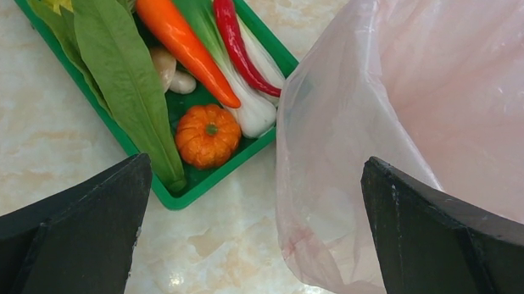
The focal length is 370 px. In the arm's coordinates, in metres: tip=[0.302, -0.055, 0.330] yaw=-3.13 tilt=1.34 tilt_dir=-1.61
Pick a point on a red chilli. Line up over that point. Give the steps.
Red chilli: at (225, 14)
Going straight down, the gripper lands at: (190, 254)
Offset right in the picture: about 0.012 m
Offset up in the picture: about 0.270 m
Picture right, in the arm's axes = (cos(yaw), sin(yaw)) = (cos(-3.13), sin(-3.13)) = (-1.000, -0.012)
Picture up, in the arm's axes = (-sin(yaw), cos(yaw)) = (0.012, -1.000)
Move = offset right * picture right + offset up * picture up = 0.012 * (-1.000, -0.012) + 0.270 * (0.012, -1.000) = (-0.009, -0.270) m
Goal = tip + move = (0.302, -0.055) + (-0.009, -0.270) = (0.293, -0.325) m
Length of the move = sqrt((-0.009)^2 + (-0.270)^2) = 0.270 m
Lined up already (within 0.02 m)? 0.270 >= 0.02, so no
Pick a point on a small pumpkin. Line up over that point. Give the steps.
Small pumpkin: at (208, 135)
Going straight down, the gripper lands at: (190, 254)
Offset right in the picture: about 0.005 m
Offset up in the picture: about 0.124 m
Picture right, in the arm's axes = (cos(yaw), sin(yaw)) = (cos(-3.13), sin(-3.13)) = (-1.000, -0.012)
Picture up, in the arm's axes = (-sin(yaw), cos(yaw)) = (0.012, -1.000)
Move = offset right * picture right + offset up * picture up = 0.005 * (-1.000, -0.012) + 0.124 * (0.012, -1.000) = (-0.004, -0.124) m
Goal = tip + move = (0.302, -0.055) + (-0.004, -0.124) = (0.298, -0.179) m
Length of the move = sqrt((-0.004)^2 + (-0.124)^2) = 0.124 m
Lined up already (within 0.02 m)? 0.124 >= 0.02, so no
